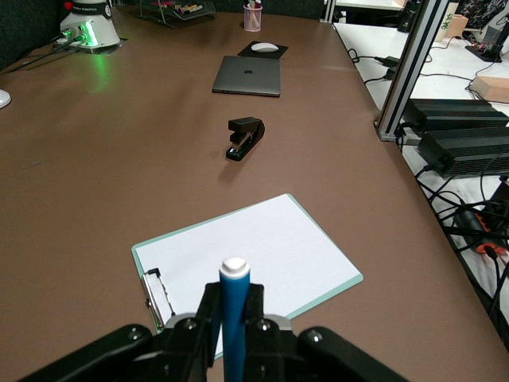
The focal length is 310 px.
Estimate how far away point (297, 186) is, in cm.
64.1
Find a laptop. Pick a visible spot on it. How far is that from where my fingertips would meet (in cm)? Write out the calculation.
Where the fingertips would meet: at (236, 304), depth ≈ 16.4 cm
Laptop: at (253, 76), depth ≈ 103.8 cm
Forward = object depth − fingertip depth = 103.8 − 16.4 = 87.4 cm
Right of the fingertips ≈ 0.0 cm
Down from the fingertips ≈ -45.3 cm
Straight-line distance = √(forward² + right² + down²) = √(87.4² + 0.0² + (-45.3)²) = 98.4 cm
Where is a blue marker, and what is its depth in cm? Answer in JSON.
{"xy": [234, 272], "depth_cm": 15.8}
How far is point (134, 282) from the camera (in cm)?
45.5
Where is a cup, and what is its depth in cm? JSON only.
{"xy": [251, 13], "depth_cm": 143.7}
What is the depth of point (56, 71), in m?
0.994
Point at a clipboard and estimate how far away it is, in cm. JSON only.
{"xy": [303, 270], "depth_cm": 48.7}
